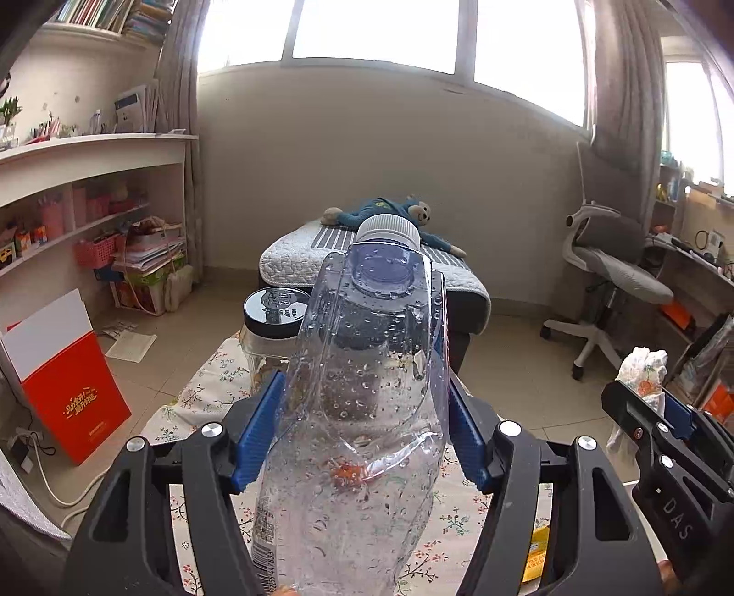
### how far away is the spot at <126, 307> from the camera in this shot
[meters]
0.973 m

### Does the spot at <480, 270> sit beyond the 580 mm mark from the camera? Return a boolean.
true

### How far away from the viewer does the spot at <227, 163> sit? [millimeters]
1043 mm

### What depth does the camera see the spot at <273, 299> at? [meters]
0.353 m

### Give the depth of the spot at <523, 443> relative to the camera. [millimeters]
64 mm

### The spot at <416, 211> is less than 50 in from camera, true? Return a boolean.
true

